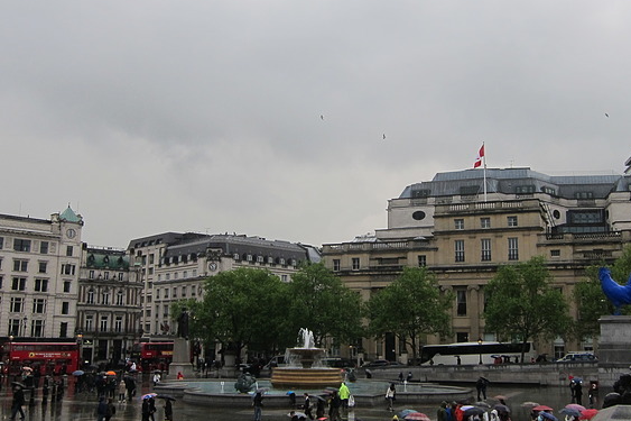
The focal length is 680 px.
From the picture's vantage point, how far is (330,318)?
71.7 metres

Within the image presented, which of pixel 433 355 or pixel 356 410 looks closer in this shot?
pixel 356 410

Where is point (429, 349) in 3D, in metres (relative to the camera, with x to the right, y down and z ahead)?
(11.67, 14.17, 69.43)

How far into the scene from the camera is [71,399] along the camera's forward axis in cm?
4147

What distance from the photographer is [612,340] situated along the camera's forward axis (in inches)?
1442

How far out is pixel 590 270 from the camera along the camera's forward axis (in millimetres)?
72911

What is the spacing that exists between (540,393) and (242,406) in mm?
22001

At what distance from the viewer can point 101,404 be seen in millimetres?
26054

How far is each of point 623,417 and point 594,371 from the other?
49.6 metres

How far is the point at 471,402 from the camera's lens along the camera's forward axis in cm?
3554

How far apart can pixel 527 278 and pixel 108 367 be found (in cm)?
4252

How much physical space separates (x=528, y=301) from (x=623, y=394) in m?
55.6

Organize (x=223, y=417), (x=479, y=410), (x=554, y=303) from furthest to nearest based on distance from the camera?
(x=554, y=303) > (x=223, y=417) > (x=479, y=410)

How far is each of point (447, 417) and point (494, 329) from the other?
166ft

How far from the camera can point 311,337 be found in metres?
54.1

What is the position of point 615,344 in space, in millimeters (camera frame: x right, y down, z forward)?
(16326, 7256, 36641)

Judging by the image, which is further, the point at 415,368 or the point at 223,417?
the point at 415,368

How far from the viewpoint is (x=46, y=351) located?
62.0 m

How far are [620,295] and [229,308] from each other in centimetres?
4834

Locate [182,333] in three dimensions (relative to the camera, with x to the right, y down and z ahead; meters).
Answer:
(-10.20, 9.45, 52.89)

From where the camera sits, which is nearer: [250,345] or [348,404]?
[348,404]

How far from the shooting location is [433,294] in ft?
238

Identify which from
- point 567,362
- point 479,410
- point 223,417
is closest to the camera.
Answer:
point 479,410
